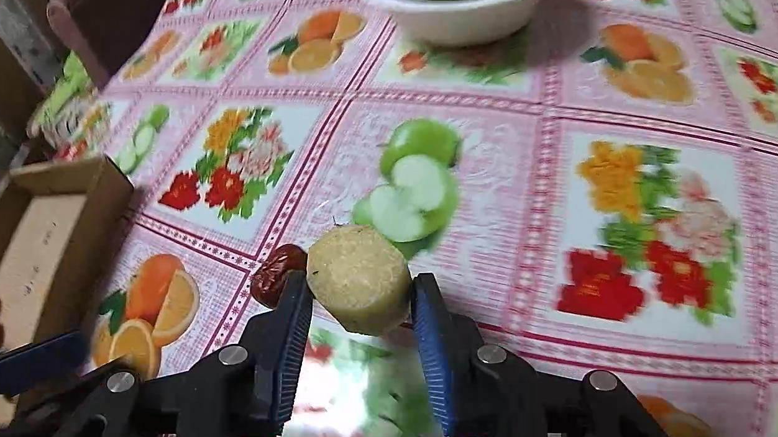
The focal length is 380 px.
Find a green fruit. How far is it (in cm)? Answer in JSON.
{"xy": [419, 136], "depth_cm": 20.4}
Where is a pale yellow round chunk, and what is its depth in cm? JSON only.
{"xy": [356, 274], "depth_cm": 10.3}
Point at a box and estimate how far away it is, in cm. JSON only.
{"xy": [43, 249], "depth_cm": 24.7}
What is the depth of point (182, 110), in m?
0.302
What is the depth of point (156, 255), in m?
0.212
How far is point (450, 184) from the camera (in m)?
0.181
